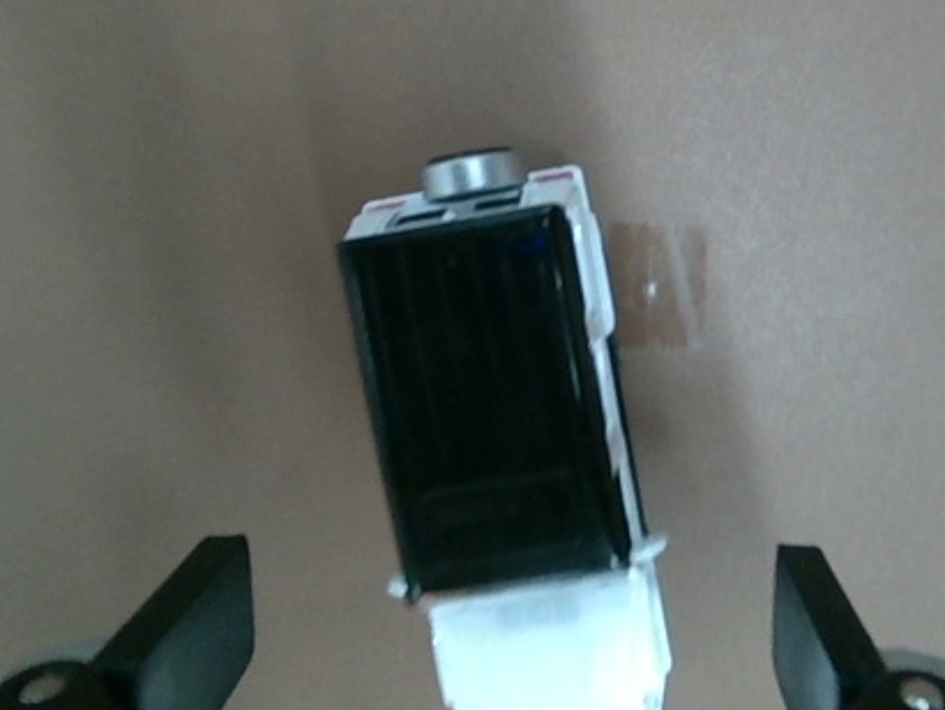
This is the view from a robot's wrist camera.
Please state the horizontal and vertical adjustment that aligns the gripper's axis with the jeep at <503, 443>. (Unit: cm) Tell me briefly. Answer: Translate 0.3 cm left and 2.1 cm up.
Along the approach vector, what's the offset from the TCP to the jeep at <503, 443>? (Unit: cm) Tell me briefly. Answer: About 0.5 cm.
